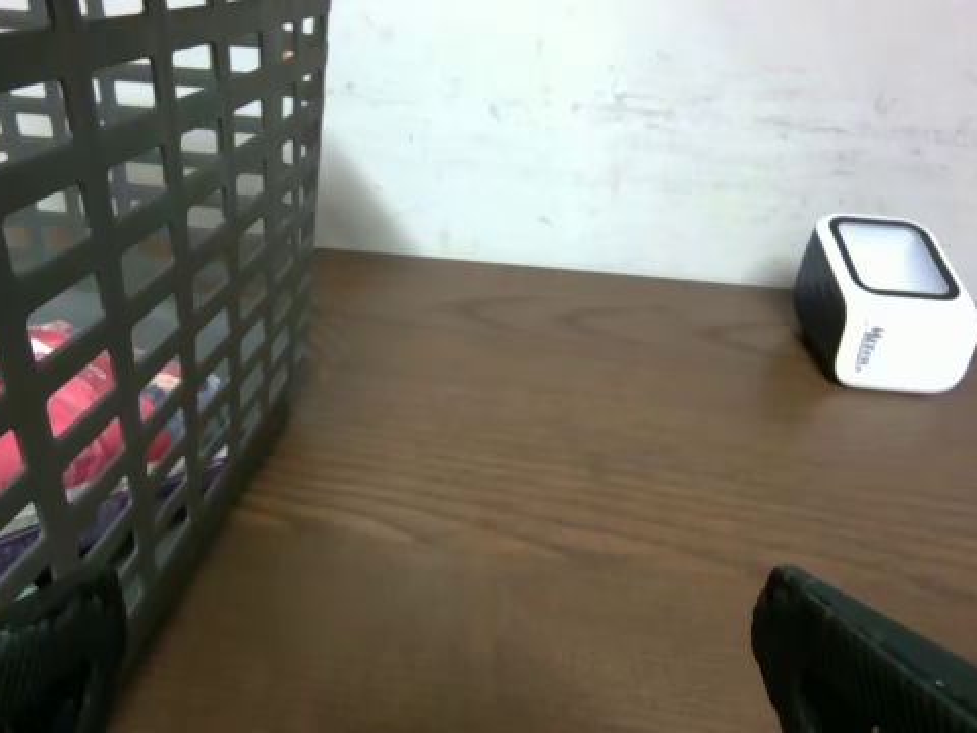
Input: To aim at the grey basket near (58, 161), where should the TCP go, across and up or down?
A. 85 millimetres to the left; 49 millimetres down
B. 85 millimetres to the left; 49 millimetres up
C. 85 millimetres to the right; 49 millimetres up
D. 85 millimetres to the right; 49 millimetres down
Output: B.
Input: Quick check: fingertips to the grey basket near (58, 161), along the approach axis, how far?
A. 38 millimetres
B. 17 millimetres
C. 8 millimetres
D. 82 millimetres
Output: D.
